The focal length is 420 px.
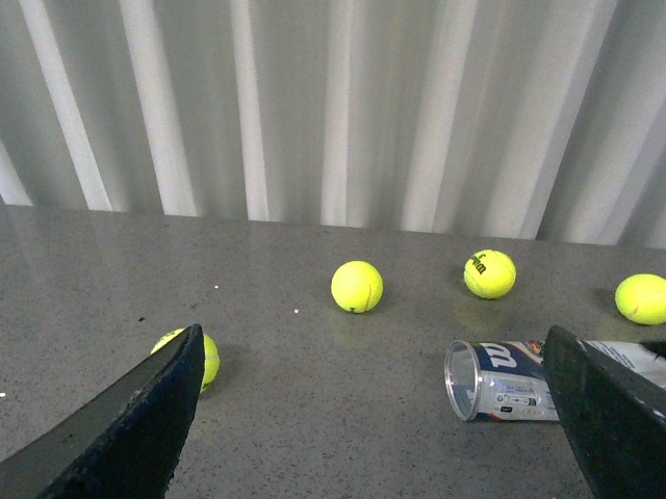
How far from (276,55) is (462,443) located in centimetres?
57.2

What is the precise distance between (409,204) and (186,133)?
0.40 m

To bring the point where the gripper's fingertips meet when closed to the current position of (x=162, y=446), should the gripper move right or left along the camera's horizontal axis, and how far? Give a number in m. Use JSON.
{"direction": "left", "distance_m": 0.042}

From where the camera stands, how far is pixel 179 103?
0.67m

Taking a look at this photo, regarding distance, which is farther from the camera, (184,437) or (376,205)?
(376,205)

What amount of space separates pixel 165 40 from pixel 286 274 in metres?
0.39

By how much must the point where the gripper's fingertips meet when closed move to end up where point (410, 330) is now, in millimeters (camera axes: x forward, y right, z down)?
(432, 91, 74)

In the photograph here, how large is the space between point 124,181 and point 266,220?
0.28 m

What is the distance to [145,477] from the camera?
7.5 centimetres

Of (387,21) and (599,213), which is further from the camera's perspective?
(599,213)

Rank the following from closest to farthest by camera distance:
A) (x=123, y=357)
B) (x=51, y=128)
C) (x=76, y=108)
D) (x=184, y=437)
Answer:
(x=184, y=437)
(x=123, y=357)
(x=76, y=108)
(x=51, y=128)

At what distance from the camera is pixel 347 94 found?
0.63 meters

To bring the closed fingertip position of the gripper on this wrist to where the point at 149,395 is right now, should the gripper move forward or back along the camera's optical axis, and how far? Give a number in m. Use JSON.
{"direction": "back", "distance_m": 0.027}

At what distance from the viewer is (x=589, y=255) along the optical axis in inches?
28.51

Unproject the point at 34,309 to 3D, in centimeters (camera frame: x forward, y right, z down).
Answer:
(52.9, -38.3, 6.9)

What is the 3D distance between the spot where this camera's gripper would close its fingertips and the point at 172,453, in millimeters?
49

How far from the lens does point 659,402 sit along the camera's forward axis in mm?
72

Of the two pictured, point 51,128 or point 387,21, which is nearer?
point 387,21

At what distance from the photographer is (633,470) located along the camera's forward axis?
0.07 metres

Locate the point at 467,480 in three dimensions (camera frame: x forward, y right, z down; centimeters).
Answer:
(36.2, 11.9, 19.8)

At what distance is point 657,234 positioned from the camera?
0.75m

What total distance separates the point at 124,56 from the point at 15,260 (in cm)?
35.6

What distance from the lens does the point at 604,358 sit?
0.281 feet

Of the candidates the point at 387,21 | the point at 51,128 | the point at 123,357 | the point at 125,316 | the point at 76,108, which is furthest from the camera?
the point at 51,128

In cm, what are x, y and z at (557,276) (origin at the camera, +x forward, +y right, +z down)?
(65.9, 35.9, 3.2)

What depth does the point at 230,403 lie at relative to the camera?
1.380ft

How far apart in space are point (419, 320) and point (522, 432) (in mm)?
183
